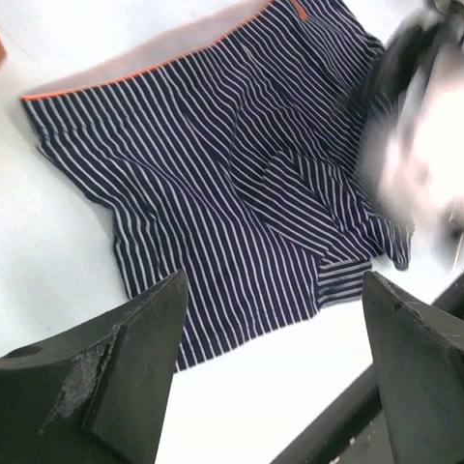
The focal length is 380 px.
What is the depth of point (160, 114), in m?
0.294
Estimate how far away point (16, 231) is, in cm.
25.0
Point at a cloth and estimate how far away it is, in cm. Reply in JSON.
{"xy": [217, 152], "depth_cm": 30.2}
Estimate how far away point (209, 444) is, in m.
0.273
